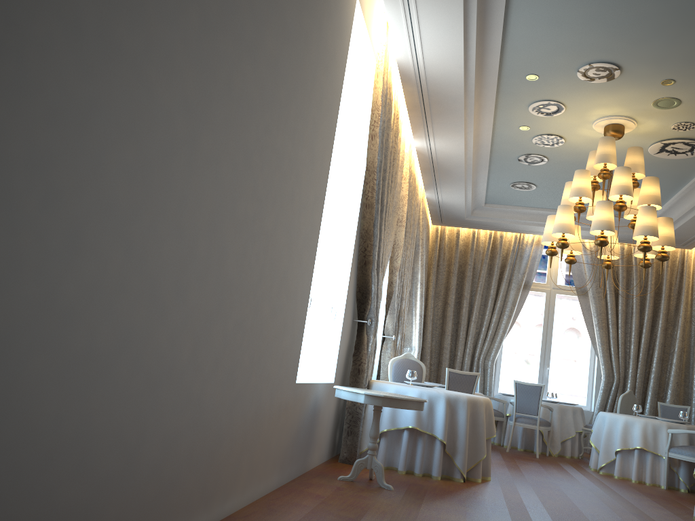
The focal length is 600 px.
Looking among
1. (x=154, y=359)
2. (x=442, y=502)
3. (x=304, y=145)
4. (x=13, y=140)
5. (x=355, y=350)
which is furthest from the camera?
(x=355, y=350)

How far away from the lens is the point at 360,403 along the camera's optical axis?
6.15 m

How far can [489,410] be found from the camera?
6373 millimetres

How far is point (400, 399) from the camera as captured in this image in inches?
195

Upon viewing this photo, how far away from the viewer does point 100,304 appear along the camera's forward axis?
6.85 feet

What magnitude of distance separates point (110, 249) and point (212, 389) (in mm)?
1215

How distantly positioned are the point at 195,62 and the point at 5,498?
176 centimetres

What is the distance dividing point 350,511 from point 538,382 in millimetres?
8783

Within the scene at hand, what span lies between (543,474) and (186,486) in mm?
5652

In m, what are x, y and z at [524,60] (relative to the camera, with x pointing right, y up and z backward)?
(1.84, 2.09, -6.26)

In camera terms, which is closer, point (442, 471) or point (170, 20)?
point (170, 20)

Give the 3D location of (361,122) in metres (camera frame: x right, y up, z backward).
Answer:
(0.15, 1.47, -6.40)

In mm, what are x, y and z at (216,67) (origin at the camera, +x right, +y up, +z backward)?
(-597, 882, -2750)

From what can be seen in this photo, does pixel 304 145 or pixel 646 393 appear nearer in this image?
pixel 304 145

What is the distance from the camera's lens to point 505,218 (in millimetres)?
11506

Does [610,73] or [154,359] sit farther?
[610,73]

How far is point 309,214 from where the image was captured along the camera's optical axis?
4.47 m

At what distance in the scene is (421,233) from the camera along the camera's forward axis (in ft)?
35.3

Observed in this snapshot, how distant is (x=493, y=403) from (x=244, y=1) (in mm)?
9159

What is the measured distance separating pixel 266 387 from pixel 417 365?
13.9 ft

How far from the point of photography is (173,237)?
2.53m

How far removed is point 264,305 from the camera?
3716 mm

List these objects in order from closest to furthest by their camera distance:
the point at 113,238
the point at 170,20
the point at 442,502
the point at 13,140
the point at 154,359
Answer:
1. the point at 13,140
2. the point at 113,238
3. the point at 170,20
4. the point at 154,359
5. the point at 442,502
